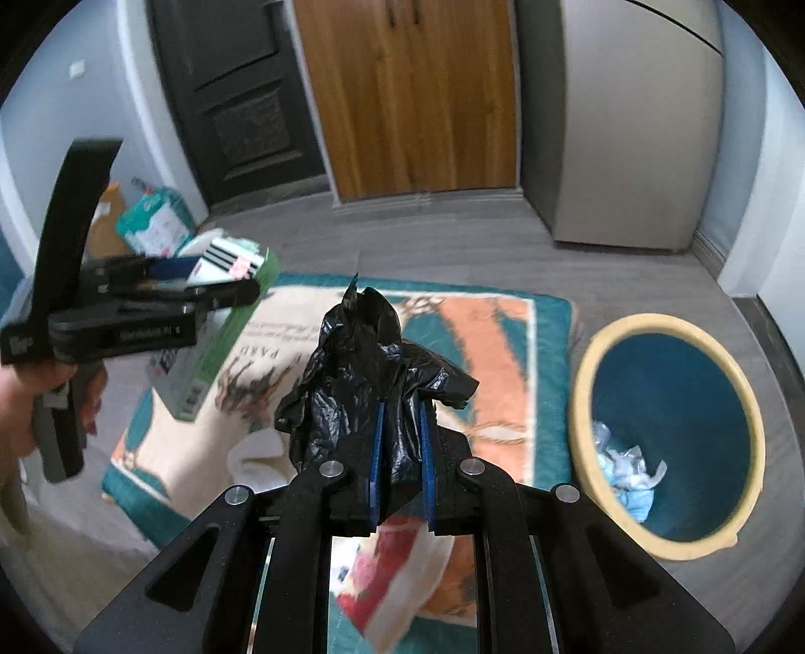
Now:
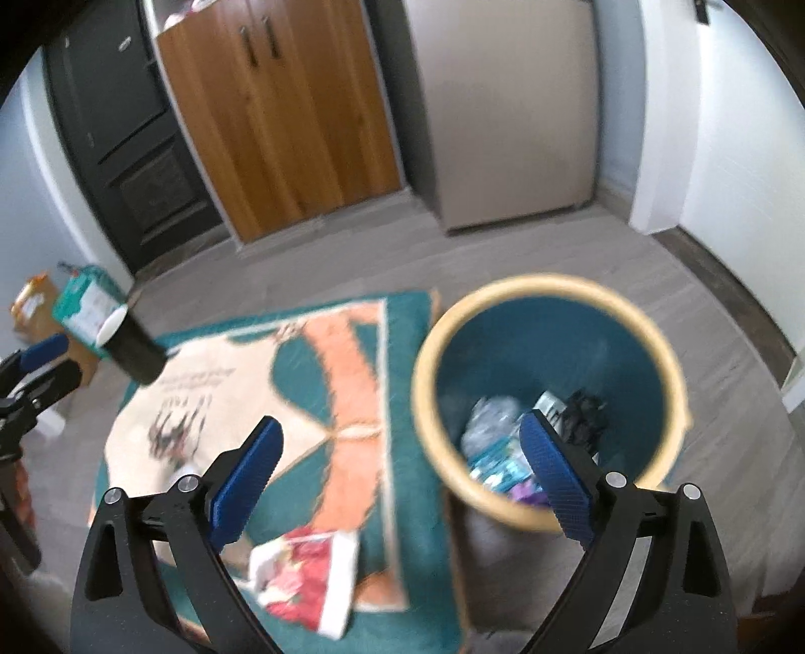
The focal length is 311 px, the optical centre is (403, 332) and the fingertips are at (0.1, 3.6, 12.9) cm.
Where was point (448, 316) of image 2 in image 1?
[606, 334]
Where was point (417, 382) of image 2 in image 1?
[578, 393]
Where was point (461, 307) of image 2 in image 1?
[617, 327]
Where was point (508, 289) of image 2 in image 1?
[654, 322]
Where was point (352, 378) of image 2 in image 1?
[498, 373]
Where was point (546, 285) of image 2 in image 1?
[682, 328]
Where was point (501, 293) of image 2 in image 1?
[648, 324]
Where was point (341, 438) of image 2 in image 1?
[481, 437]
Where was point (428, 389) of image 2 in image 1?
[588, 404]
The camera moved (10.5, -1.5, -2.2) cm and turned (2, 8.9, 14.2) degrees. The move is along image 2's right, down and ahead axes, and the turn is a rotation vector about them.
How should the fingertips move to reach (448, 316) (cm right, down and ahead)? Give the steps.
In image 1: (606, 334)
Lens distortion: too large to triangulate
Depth by eye ≈ 30.3 cm
Right of the camera = (x - centre x) × depth / focal length = (448 - 403) × 30.3 / 311 = 4.4 cm
Down from the camera = (y - centre y) × depth / focal length = (316 - 332) × 30.3 / 311 = -1.6 cm
Offset = (right, down, depth) - fingertips = (4.4, -1.6, 30.3) - (0.1, 3.6, 12.9) = (4.3, -5.2, 17.4) cm
Would closing now pinch that exact spot? no
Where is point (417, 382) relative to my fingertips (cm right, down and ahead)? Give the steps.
In image 1: (578, 393)
Lens distortion: too large to triangulate
Depth by eye ≈ 26.0 cm
Right of the camera = (x - centre x) × depth / focal length = (417 - 403) × 26.0 / 311 = 1.2 cm
Down from the camera = (y - centre y) × depth / focal length = (382 - 332) × 26.0 / 311 = 4.2 cm
Offset = (right, down, depth) - fingertips = (1.2, 4.2, 26.0) - (0.1, 3.6, 12.9) = (1.1, 0.6, 13.1) cm
Would closing now pinch that exact spot? no
